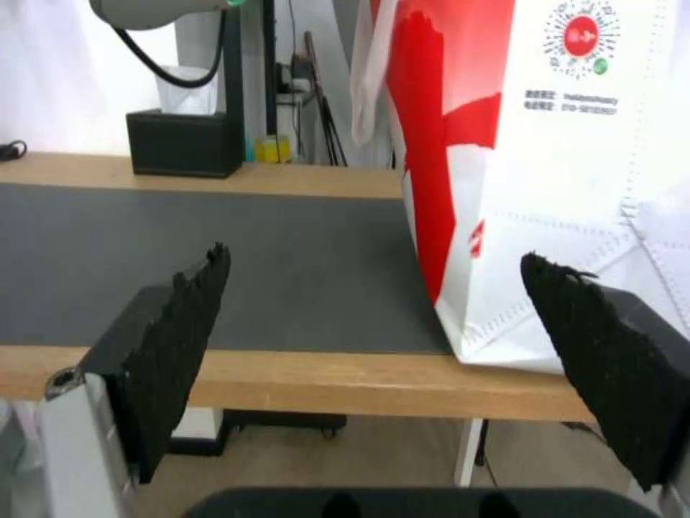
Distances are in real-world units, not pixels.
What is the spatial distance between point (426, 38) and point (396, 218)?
29.8 centimetres

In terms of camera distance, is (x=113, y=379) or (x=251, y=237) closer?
(x=113, y=379)

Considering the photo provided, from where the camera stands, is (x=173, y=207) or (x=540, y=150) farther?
(x=173, y=207)

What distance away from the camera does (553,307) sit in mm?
104

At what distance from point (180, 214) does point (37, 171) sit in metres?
0.365

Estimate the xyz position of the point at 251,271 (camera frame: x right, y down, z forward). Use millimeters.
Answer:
(-111, 9, 404)

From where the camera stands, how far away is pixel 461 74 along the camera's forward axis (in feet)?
0.798

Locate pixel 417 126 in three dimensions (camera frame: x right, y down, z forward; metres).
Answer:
(0.058, -0.084, 0.292)

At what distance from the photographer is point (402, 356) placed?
28.6 centimetres

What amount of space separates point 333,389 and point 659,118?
246mm

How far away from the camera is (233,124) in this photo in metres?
0.775

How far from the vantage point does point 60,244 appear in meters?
0.430

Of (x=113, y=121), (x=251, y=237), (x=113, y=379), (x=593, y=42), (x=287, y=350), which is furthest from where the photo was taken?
(x=113, y=121)

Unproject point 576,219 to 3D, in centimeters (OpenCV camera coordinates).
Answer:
(14.6, -2.0, 22.3)

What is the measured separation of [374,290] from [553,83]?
0.702 ft

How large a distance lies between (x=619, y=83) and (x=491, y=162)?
0.078 metres

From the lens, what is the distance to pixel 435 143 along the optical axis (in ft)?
0.886

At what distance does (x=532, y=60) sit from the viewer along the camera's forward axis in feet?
0.705

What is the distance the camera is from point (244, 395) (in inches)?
10.67

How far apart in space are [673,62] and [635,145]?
0.038 m

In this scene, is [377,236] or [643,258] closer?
[643,258]

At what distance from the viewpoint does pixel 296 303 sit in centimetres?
35.4

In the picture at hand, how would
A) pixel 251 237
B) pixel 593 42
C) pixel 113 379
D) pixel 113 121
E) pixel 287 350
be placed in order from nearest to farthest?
pixel 113 379, pixel 593 42, pixel 287 350, pixel 251 237, pixel 113 121
